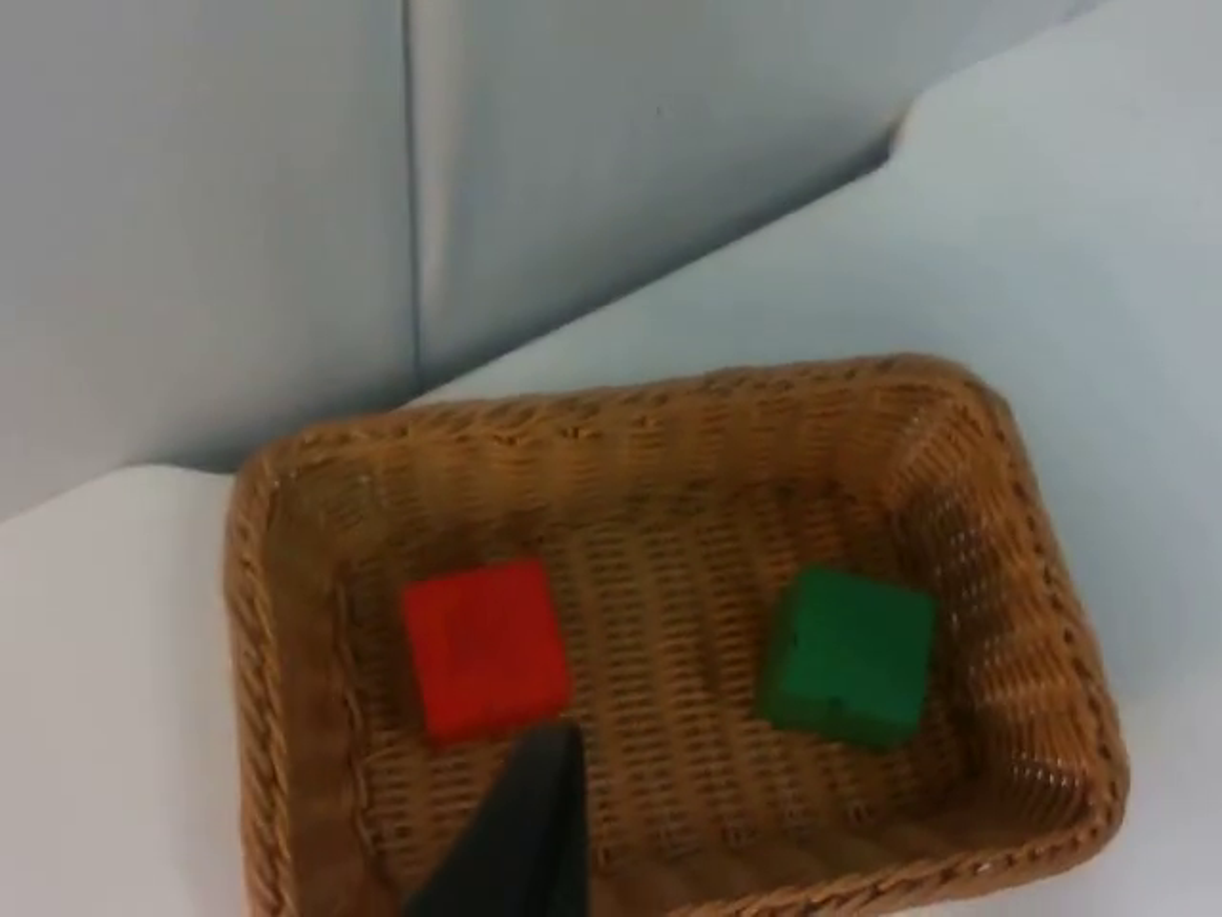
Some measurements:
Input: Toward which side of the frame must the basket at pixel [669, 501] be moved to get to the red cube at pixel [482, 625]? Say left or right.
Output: left
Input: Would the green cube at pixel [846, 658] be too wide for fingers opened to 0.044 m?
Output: Yes.
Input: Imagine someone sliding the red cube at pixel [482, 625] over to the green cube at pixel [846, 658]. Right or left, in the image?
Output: right
